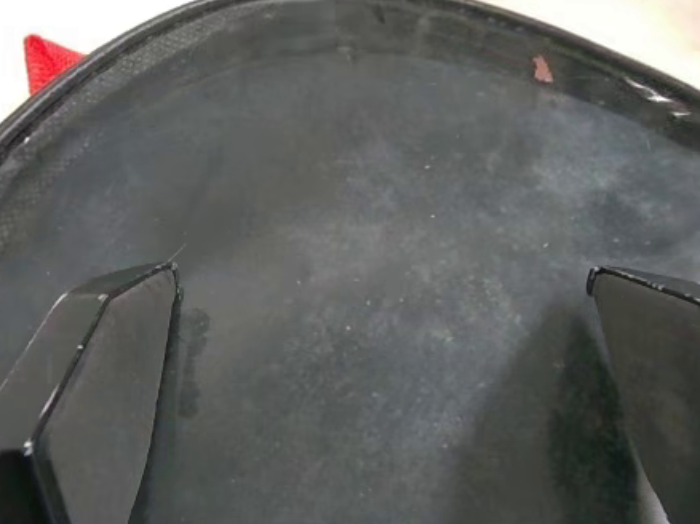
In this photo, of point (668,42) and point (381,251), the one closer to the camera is point (381,251).
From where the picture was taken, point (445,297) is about 11 centimeters away.
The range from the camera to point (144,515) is 9 centimeters.
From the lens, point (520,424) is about 10 centimeters away.
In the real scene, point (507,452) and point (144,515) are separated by 5 centimeters, point to point.
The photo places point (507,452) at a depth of 10 centimeters.
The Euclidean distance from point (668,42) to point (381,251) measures 12 centimeters.
